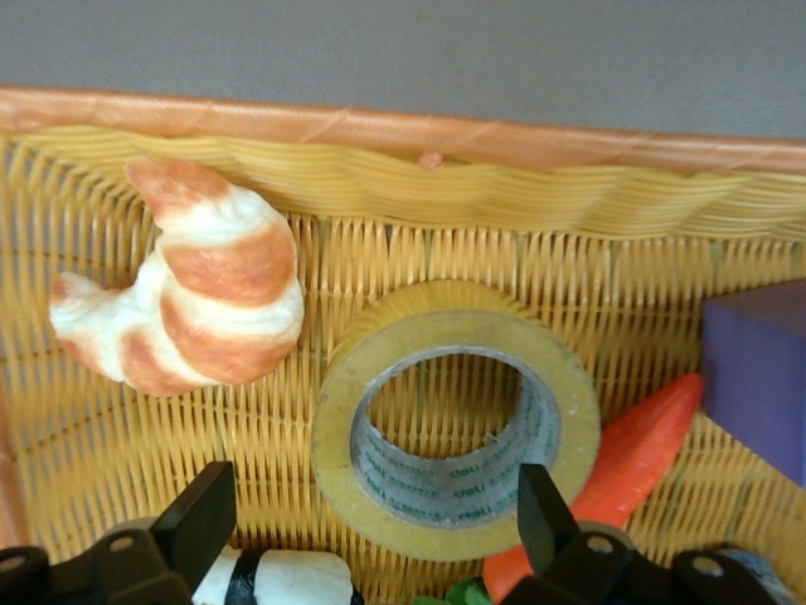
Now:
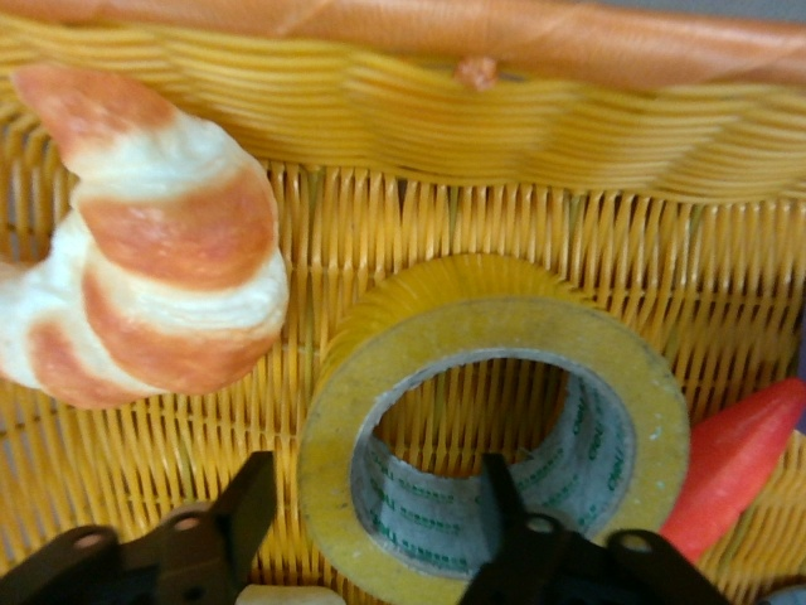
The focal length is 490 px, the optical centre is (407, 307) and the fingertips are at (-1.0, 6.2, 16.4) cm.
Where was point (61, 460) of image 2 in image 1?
[126, 443]
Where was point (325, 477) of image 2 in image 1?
[331, 444]
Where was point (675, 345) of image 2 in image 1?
[606, 350]
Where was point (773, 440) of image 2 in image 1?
[679, 421]
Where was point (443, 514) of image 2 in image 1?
[424, 484]
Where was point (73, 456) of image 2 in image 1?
[135, 440]
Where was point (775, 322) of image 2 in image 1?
[682, 330]
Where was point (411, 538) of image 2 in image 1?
[396, 497]
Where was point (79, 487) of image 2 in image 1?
[138, 466]
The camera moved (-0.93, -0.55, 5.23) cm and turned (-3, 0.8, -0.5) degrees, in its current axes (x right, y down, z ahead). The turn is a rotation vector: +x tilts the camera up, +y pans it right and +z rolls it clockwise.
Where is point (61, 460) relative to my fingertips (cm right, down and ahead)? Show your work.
Match in image 1: (126, 443)
Lens distortion: small
Corrected for the turn = (126, 443) rotated by (3, -0.8, 0.5) degrees = (119, 414)
Parallax in x = 119 - 61 = 58 px
Pixels from centre = 119 - 407 = -288 px
Depth = (focal length × move right - pixels from centre × move ahead) / parallax = (490 × (-0.93) - (-288) × 5.23) / 58 = (-455.7 - (-1506.24)) / 58 = 1050.54 / 58 = 18.1 cm
Right of the camera ≈ -13.0 cm
Down from the camera ≈ 5.7 cm
From the fingertips = (right, down, depth) - fingertips = (-13.0, 5.7, 18.1) - (-1.0, 6.2, 16.4) = (-12.0, -0.5, 1.7) cm
Would the fingertips close on that exact spot? no
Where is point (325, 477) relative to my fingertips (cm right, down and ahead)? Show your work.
Match in image 1: (331, 444)
Lens distortion: small
Corrected for the turn = (331, 444) rotated by (3, -0.8, 0.5) degrees = (324, 416)
Parallax in y = 416 - 477 = -61 px
Pixels from centre = 416 - 307 = 109 px
Depth = (focal length × move down - pixels from centre × move ahead) / parallax = (490 × (-0.55) - 109 × 5.23) / (-61) = (-269.5 - 570.07) / (-61) = -839.57 / (-61) = 13.8 cm
Right of the camera = (x - centre x) × depth / focal length = (325 - 407) × 13.8 / 490 = -2.3 cm
Down from the camera = (y - centre y) × depth / focal length = (477 - 307) × 13.8 / 490 = 4.8 cm
From the fingertips = (right, down, depth) - fingertips = (-2.3, 4.8, 13.8) - (-1.0, 6.2, 16.4) = (-1.3, -1.4, -2.6) cm
Would the fingertips close on that exact spot? maybe
